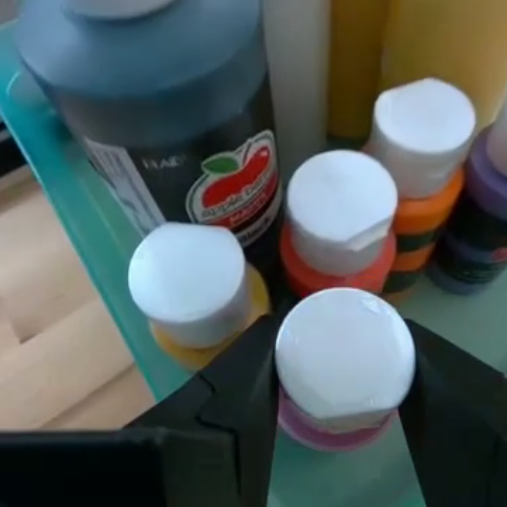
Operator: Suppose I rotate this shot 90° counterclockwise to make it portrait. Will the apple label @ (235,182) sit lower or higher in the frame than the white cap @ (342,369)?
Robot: lower
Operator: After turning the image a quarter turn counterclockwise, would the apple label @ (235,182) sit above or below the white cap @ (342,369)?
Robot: below
